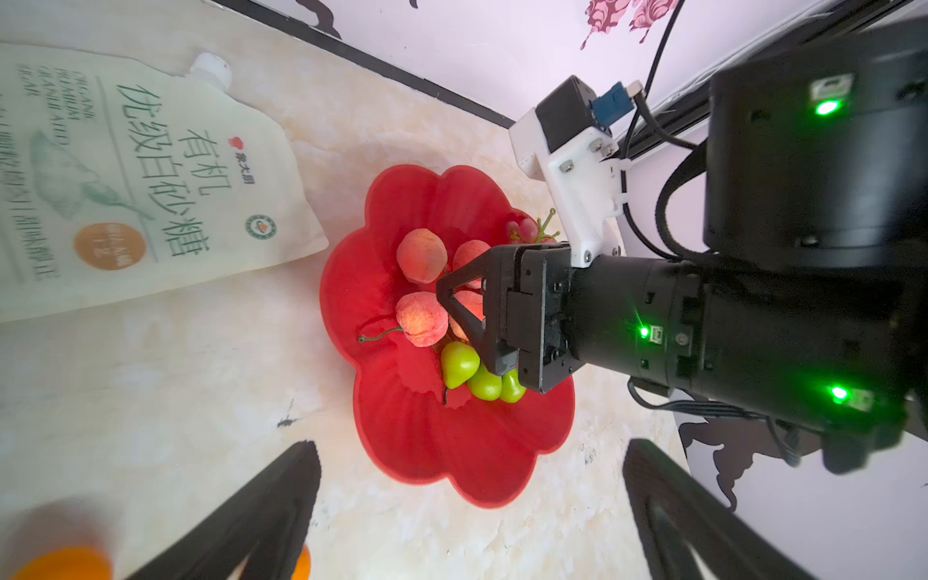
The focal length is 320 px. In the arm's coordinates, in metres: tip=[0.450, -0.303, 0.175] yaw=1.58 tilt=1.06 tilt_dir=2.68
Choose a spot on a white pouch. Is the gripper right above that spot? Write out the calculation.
White pouch: at (150, 175)
Where the gripper would land: (310, 448)
Gap right in the picture ≈ -0.114 m
Gap up in the picture ≈ 0.134 m
Picture right, in the arm's axes = (cos(yaw), sin(yaw)) = (cos(1.58), sin(1.58)) = (-0.009, 1.000)
Picture up, in the arm's axes = (-sin(yaw), cos(yaw)) = (-1.000, -0.009)
Move = gap right × picture right + gap up × picture up = -0.114 × (-0.009, 1.000) + 0.134 × (-1.000, -0.009) = (-0.133, -0.115) m
New position = tip + move = (0.450, -0.303) + (-0.133, -0.115) = (0.317, -0.418) m
Distance to move = √((-0.133)² + (-0.115)²) = 0.176 m
Lined up (within 0.02 m)? 0.176 ≥ 0.02, so no
